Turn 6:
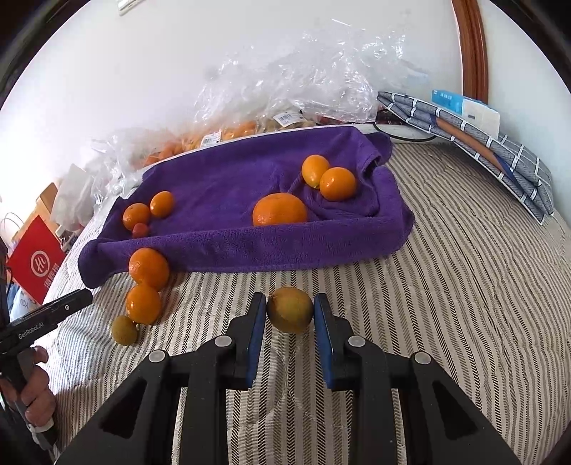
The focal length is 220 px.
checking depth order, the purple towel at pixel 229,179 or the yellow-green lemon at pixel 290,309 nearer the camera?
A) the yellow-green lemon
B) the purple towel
A) the yellow-green lemon
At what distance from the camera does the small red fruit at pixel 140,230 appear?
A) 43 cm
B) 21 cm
B) 21 cm
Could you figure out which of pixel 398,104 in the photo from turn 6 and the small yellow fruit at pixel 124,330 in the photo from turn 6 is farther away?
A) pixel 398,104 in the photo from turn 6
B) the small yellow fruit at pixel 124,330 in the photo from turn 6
A) pixel 398,104 in the photo from turn 6
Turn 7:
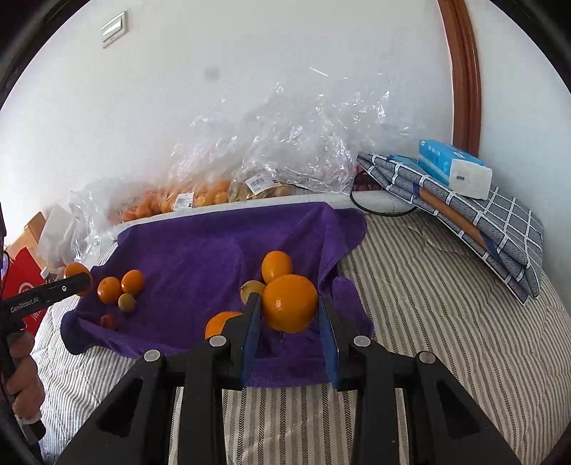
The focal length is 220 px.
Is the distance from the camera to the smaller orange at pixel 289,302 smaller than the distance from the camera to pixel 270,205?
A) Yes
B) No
A) Yes
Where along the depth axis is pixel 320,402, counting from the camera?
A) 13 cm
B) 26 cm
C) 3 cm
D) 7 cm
A) 13 cm
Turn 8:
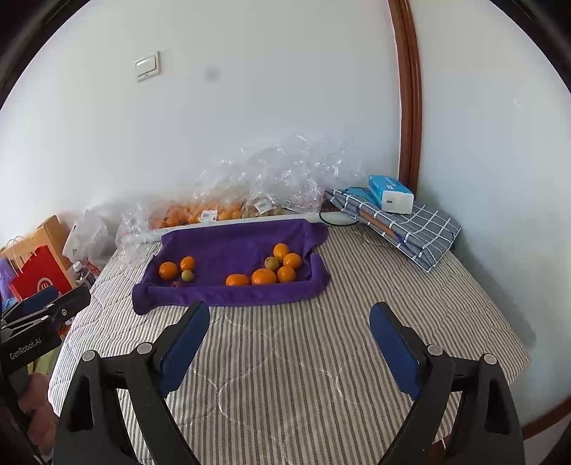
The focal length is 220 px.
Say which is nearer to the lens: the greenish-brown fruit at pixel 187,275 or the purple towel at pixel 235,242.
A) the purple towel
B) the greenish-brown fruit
B) the greenish-brown fruit
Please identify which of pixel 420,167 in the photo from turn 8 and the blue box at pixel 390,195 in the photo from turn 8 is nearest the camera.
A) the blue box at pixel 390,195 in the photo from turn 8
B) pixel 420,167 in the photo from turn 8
A) the blue box at pixel 390,195 in the photo from turn 8
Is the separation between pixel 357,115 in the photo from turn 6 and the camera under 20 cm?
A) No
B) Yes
A) No
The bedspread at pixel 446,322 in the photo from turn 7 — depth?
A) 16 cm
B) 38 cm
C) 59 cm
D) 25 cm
A) 16 cm
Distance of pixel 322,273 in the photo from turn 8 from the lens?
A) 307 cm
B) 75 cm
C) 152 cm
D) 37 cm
D) 37 cm
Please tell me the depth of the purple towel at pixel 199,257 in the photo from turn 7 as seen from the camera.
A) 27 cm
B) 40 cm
A) 27 cm
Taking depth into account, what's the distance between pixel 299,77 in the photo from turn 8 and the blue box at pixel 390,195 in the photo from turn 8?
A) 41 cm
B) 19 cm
A) 41 cm
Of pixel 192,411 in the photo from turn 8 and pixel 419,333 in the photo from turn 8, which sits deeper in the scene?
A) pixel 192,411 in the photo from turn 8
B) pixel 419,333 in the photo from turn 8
B) pixel 419,333 in the photo from turn 8
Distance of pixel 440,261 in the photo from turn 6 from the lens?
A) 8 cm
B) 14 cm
B) 14 cm
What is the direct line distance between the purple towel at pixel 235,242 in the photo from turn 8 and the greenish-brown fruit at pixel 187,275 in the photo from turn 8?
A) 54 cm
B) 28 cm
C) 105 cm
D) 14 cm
D) 14 cm
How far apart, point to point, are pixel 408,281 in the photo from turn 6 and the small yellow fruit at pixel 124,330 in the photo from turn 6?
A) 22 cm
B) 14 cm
A) 22 cm
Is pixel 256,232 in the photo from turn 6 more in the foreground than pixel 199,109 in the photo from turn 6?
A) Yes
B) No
A) Yes
